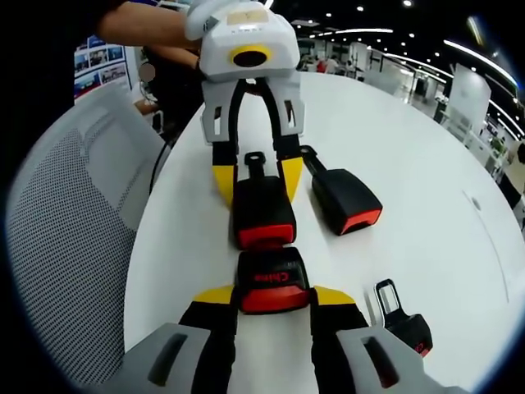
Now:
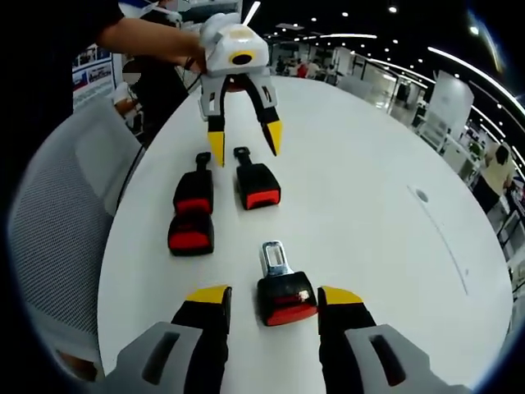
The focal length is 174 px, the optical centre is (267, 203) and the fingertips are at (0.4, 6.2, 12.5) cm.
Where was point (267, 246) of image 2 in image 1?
[379, 286]
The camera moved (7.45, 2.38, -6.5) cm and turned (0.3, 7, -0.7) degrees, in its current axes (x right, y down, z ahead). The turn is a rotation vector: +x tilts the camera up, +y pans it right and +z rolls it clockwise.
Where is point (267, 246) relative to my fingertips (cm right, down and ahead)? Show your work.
Same point in image 1: (379, 286)
Lens distortion: too large to triangulate
Estimated depth ≈ 18.7 cm
Right of the camera = (x − centre x) × depth ÷ focal length = (267 − 267) × 18.7 ÷ 174 = 0.0 cm
Down from the camera = (y − centre y) × depth ÷ focal length = (246 − 203) × 18.7 ÷ 174 = 4.6 cm
Offset = (right, down, depth) − fingertips = (0.0, 4.6, 18.7) − (0.4, 6.2, 12.5) = (-0.4, -1.6, 6.2) cm
Between the fingers? no
